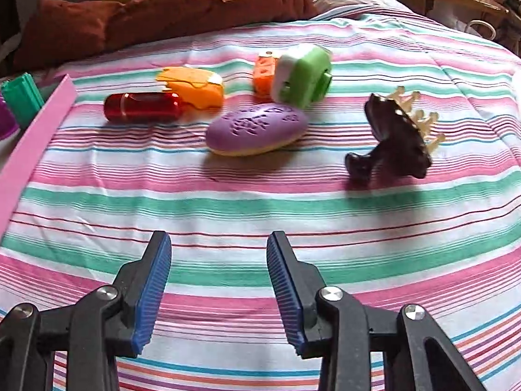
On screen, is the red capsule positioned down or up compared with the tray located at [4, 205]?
Up.

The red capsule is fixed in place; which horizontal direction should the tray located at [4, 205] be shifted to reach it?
Right.

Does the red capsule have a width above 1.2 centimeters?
Yes.

